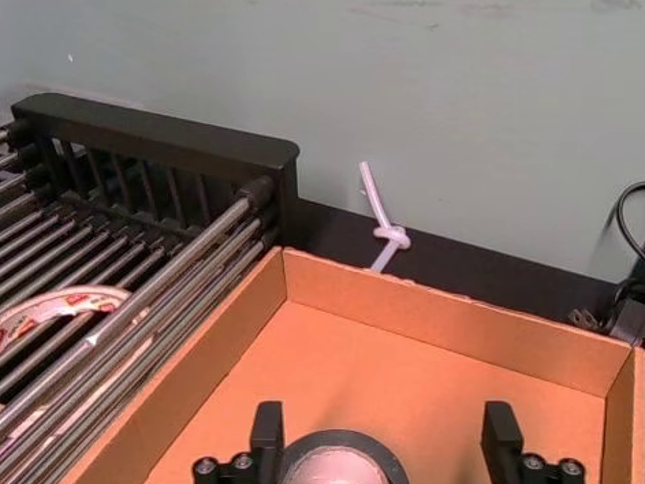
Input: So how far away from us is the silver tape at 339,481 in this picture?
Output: 23.4 centimeters
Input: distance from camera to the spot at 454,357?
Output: 29.3 centimeters
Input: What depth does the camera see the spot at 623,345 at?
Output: 24.6 centimeters
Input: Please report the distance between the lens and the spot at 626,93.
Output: 28.6 centimeters
